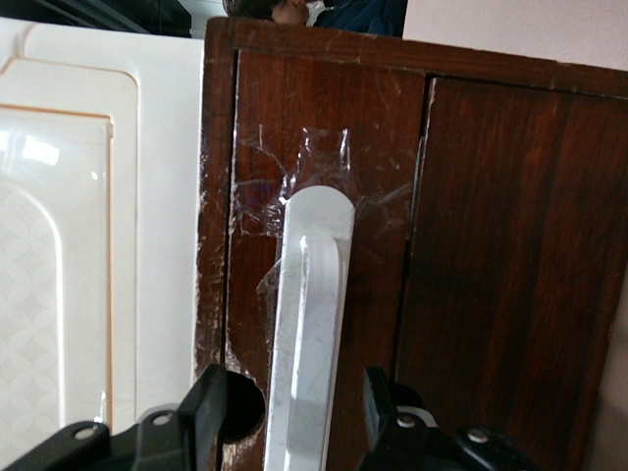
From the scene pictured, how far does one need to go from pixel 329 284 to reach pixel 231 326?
6.1cm

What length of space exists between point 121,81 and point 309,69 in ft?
0.27

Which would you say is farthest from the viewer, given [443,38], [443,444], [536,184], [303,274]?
[443,38]

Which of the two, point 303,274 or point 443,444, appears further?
point 303,274

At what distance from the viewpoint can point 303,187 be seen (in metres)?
0.17

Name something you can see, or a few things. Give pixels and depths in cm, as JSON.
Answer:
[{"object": "white handle", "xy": [309, 324], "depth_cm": 14.2}]

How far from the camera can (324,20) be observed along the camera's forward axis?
132.3 centimetres

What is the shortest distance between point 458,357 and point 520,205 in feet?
0.26

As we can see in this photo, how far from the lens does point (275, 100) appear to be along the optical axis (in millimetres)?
159

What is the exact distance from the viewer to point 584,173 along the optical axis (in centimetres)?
17.7

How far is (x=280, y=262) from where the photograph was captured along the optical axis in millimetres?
170

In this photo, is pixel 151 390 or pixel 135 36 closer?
pixel 135 36

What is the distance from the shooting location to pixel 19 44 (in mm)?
159

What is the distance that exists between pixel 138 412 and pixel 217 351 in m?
0.06

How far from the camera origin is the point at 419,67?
163mm

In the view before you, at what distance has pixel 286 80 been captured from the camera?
15.8 cm

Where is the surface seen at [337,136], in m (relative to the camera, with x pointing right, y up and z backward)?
(0.009, 0.045, -0.164)

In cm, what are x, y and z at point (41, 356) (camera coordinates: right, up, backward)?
(-13.3, -5.6, -18.3)
